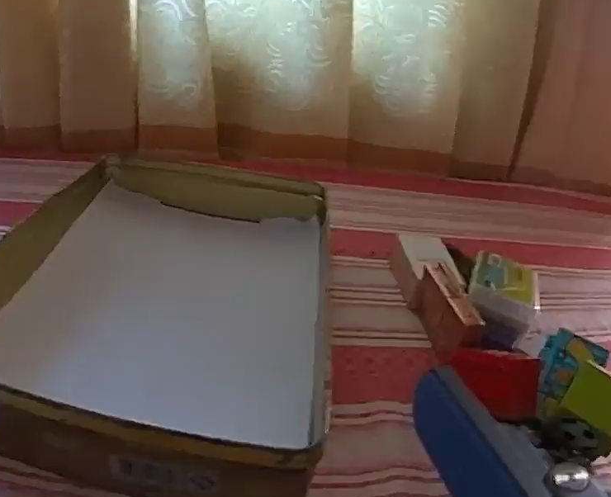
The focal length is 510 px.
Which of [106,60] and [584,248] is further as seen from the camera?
[584,248]

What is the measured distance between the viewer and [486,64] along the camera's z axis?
1.997 ft

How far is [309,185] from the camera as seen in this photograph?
42.1 centimetres

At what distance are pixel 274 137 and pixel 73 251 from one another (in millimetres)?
321

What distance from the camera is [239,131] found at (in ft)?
1.962

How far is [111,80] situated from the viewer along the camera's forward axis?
509mm

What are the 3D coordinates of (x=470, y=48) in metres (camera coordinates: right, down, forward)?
(0.225, -0.253, 0.600)

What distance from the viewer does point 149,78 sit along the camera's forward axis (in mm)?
513

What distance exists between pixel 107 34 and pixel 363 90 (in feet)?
1.014

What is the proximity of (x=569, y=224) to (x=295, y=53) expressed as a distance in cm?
41.1

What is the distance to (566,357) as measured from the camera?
0.796 ft

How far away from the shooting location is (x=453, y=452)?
9.4cm

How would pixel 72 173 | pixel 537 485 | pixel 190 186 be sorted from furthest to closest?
1. pixel 72 173
2. pixel 190 186
3. pixel 537 485

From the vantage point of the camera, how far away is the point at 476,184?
0.665m

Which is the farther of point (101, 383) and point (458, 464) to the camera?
point (101, 383)

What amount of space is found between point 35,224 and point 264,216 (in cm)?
19.7

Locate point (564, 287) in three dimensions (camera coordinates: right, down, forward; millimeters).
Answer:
(253, 39, 442)

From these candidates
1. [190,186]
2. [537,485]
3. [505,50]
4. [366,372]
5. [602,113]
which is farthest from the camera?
[602,113]

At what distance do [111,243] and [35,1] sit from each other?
0.308 metres

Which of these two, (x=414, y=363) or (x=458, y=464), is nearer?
(x=458, y=464)

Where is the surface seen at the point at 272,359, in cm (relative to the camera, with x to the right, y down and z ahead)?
(-1.8, 6.4, 28.8)

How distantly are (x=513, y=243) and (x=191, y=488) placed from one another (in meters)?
0.435

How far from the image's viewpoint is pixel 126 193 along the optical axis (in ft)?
1.388
